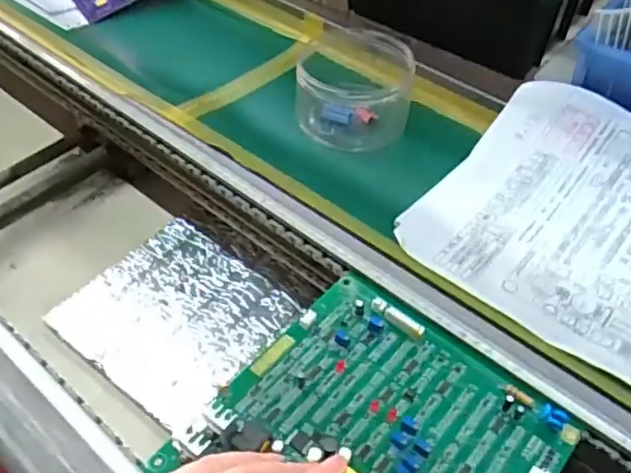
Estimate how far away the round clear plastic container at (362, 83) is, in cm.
54.5
